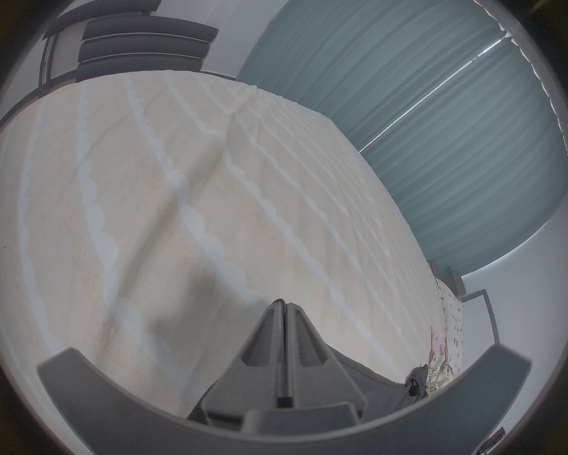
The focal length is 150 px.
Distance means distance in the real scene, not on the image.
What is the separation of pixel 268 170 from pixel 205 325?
0.193 meters

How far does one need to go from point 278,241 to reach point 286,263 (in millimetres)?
24

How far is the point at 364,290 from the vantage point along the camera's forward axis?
0.711 feet

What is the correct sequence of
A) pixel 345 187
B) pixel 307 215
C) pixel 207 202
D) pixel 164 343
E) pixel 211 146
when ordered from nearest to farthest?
1. pixel 164 343
2. pixel 207 202
3. pixel 211 146
4. pixel 307 215
5. pixel 345 187

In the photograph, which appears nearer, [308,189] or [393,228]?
[308,189]

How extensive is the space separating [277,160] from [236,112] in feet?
0.422

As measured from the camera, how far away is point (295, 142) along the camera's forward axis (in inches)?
12.64

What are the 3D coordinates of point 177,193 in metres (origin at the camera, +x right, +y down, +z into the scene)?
(-0.091, -0.030, 0.116)

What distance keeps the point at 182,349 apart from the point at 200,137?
0.699ft

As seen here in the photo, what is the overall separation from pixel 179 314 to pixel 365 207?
1.473 feet

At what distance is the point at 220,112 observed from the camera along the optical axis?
0.210m

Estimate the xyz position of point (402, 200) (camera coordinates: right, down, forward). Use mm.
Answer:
(1073, -249, 1161)

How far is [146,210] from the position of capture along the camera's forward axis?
3.72 inches

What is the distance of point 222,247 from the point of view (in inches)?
4.86

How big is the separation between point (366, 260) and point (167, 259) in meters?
0.297

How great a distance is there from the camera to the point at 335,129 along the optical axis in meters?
0.817

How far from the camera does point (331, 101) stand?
3.734ft

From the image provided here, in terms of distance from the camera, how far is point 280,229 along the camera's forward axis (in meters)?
0.172

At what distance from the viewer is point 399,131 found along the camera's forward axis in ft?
3.081

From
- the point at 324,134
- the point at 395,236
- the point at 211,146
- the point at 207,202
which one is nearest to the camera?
the point at 207,202

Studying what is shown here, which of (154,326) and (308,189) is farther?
(308,189)

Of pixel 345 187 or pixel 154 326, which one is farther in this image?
pixel 345 187

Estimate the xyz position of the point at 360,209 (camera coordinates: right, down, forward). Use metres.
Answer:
(0.198, -0.047, 0.365)
